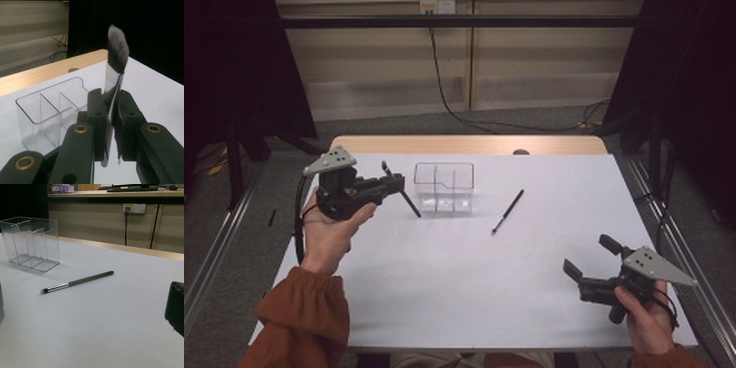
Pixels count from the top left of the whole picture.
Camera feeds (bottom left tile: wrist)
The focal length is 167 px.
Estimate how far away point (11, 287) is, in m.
0.321
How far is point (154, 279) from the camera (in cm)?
31.5
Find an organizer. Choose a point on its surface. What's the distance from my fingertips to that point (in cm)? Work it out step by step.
Where the fingertips would meet: at (81, 285), depth ≈ 11.2 cm
Organizer: at (30, 243), depth ≈ 34.4 cm
Ahead = object depth - fingertip depth = 34.4 - 11.2 = 23.2 cm
Right of the fingertips ≈ -8.7 cm
Down from the fingertips ≈ -7.3 cm
Straight-line distance = sqrt(ahead^2 + right^2 + down^2) = sqrt(23.2^2 + (-8.7)^2 + (-7.3)^2) = 25.8 cm
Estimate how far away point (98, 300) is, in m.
0.269
